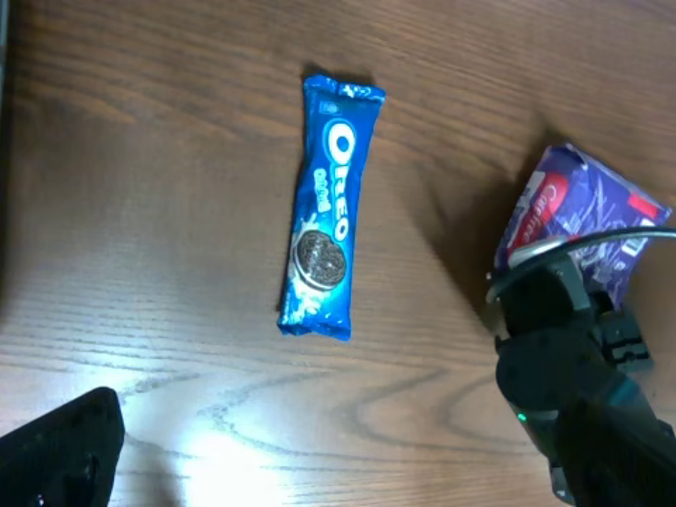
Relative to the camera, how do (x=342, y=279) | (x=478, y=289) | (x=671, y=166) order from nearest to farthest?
(x=342, y=279)
(x=478, y=289)
(x=671, y=166)

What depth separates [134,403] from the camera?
0.34 m

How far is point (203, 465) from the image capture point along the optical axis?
1.180 feet

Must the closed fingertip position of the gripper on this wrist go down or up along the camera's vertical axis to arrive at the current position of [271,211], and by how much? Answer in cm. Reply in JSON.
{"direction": "up", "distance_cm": 6.6}

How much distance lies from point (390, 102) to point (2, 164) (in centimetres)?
28.6

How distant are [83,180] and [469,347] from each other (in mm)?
351

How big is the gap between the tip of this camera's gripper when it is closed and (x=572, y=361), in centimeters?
20.5

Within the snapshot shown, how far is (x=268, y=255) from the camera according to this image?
36.1cm

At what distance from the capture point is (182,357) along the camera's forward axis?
34.6 cm

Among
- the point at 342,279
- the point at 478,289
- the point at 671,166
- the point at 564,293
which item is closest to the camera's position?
the point at 564,293

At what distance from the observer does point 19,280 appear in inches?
12.04

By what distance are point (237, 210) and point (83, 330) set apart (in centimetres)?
13.8

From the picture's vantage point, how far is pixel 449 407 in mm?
431

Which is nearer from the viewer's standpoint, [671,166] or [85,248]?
[85,248]

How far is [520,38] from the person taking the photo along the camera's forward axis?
41.8 centimetres

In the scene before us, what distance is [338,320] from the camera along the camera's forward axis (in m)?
0.36

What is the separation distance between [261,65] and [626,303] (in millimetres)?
444

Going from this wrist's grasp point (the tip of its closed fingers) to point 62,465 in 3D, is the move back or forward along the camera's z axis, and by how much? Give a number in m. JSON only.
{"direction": "back", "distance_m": 0.018}

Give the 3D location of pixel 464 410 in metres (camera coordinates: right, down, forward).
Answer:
(0.120, 0.150, 0.436)

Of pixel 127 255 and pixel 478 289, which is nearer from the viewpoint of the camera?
pixel 127 255

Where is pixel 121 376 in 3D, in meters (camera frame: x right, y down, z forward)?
(-0.159, 0.091, 0.334)

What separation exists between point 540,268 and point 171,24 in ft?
1.02

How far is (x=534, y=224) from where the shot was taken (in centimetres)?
38.0

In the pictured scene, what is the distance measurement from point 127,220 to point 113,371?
0.11 m

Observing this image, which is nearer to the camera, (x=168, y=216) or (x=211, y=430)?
(x=168, y=216)

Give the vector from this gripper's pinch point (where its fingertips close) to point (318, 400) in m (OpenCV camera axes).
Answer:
(-0.015, 0.091, 0.292)

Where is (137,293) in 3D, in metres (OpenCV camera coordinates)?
(-0.146, 0.029, 0.332)
